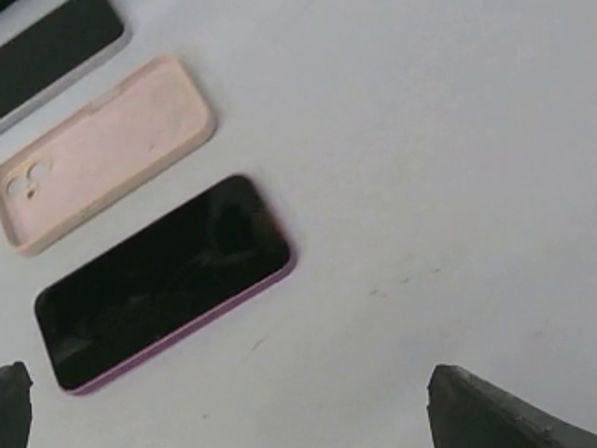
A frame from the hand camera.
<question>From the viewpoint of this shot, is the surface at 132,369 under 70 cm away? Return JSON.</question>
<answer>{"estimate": true}</answer>
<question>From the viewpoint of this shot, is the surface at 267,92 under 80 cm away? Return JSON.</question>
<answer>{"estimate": true}</answer>
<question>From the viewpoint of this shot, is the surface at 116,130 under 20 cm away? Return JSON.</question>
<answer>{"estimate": false}</answer>
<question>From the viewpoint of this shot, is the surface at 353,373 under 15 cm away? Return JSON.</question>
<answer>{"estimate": false}</answer>
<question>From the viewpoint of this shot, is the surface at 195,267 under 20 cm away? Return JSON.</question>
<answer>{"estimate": false}</answer>
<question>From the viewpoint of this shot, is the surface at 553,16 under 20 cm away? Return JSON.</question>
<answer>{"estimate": false}</answer>
